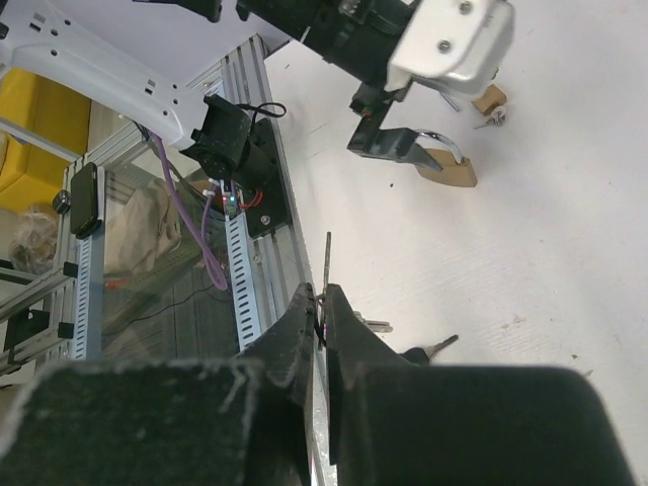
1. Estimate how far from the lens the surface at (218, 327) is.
0.858 metres.
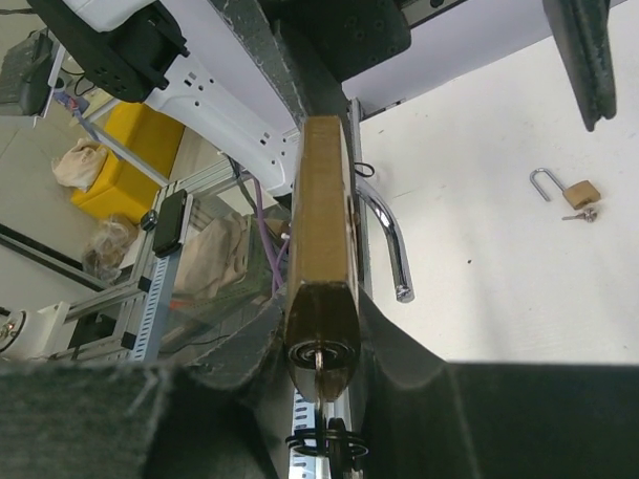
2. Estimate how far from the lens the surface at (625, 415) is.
0.031 metres.
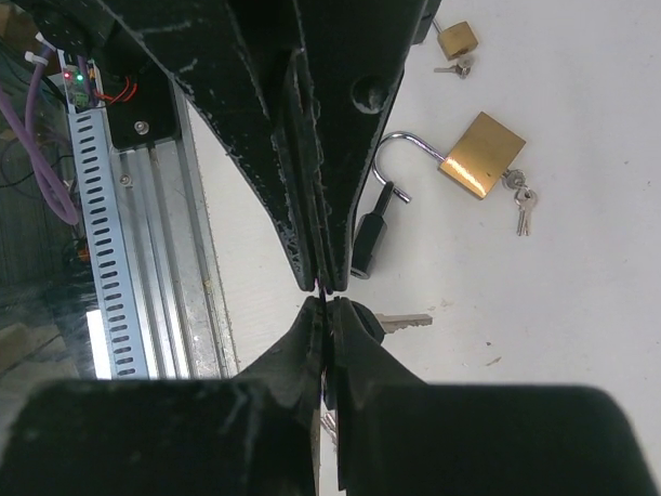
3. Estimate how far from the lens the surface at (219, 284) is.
0.410 metres.
